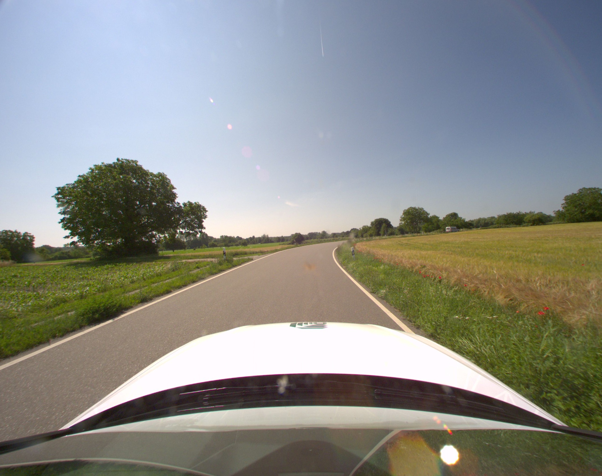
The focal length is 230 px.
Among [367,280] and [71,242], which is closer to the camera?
[367,280]

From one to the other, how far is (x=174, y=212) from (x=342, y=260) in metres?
32.8

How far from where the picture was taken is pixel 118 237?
107 ft

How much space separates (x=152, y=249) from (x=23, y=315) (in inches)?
1319

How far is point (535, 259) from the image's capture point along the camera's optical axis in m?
10.2

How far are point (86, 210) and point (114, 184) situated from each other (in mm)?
4308

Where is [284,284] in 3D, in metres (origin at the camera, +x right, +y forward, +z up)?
(-0.69, 7.60, -1.58)

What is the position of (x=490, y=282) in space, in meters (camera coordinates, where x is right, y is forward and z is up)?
(4.40, 5.36, -1.09)

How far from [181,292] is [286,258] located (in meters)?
10.7

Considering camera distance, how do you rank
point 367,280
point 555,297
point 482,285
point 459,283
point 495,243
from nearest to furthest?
point 555,297 → point 482,285 → point 459,283 → point 367,280 → point 495,243

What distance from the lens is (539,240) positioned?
1956 cm

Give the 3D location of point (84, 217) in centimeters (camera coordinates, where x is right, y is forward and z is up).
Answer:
(-2721, 2772, 233)

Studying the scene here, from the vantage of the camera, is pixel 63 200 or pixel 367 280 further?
pixel 63 200

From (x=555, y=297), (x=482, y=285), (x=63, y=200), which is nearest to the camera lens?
(x=555, y=297)

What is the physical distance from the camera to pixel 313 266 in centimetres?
1219

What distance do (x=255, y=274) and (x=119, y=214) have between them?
95.1ft

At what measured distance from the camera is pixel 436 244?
24101mm

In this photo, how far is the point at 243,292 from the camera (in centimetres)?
643

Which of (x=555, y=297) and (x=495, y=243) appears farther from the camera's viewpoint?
(x=495, y=243)

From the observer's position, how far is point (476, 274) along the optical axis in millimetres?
6781

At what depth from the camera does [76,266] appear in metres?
25.0

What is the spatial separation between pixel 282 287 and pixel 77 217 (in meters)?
37.7

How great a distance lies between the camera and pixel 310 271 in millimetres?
10478
